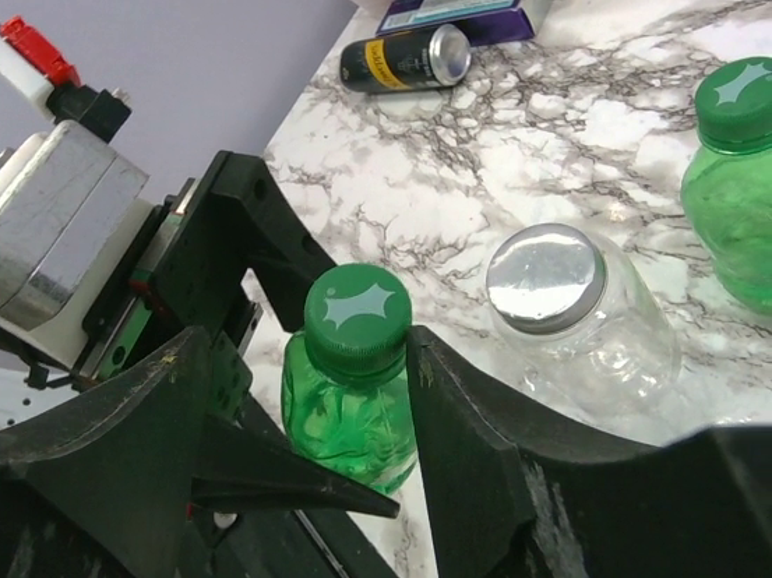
If the photo were rotated a quarter turn clockwise, would the green cap seen at (733, 101) end up nearer the top or bottom?
bottom
A hand sweeping in sideways from the right side of the frame would come level with which one first, the small cap seen at (546, 272) or the green bottle seen at (358, 335)?
the small cap
Trimming a strip off just one side edge, which side, left or right, would you crop to cut out the green cap seen at (733, 101) but keep the small cap seen at (546, 272)?
right
If the photo is revealed on screen with an upward wipe, which of the green bottle seen at (358, 335) or the green cap seen at (733, 101) shows up first?
the green bottle
Suppose one were moved onto the camera's line of sight to the other, both keeping their distances. Which of the green bottle seen at (358, 335) or the small cap seen at (546, 272) would do the blocking?
the green bottle
